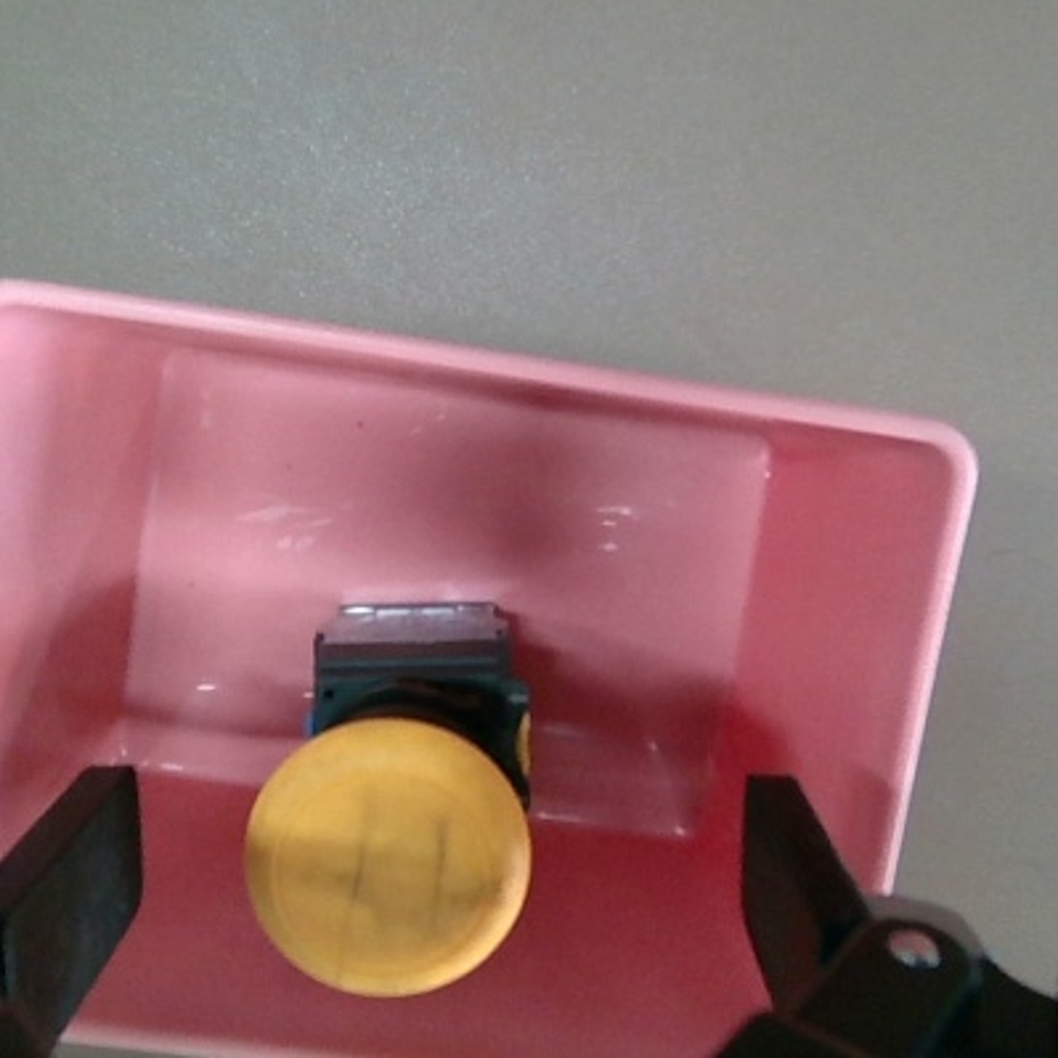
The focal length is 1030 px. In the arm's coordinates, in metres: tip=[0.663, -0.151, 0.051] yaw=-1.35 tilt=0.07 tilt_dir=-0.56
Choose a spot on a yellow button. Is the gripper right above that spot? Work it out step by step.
Yellow button: pixel (388, 863)
Going straight down, the gripper lands at: (450, 799)
Error right in the picture ≈ -0.009 m
Error up in the picture ≈ 0.003 m
Picture right, in the arm's axes = (cos(yaw), sin(yaw)) = (cos(-1.35), sin(-1.35)) = (0.219, -0.976)
Picture up, in the arm's axes = (-sin(yaw), cos(yaw)) = (0.976, 0.219)
Move = error right × picture right + error up × picture up = -0.009 × (0.219, -0.976) + 0.003 × (0.976, 0.219) = (0.001, 0.009) m
Target = tip + move = (0.663, -0.151) + (0.001, 0.009) = (0.664, -0.142) m
Length of the move = √(0.001² + 0.009²) = 0.009 m
Lined up (within 0.02 m)? 0.009 < 0.02, so yes
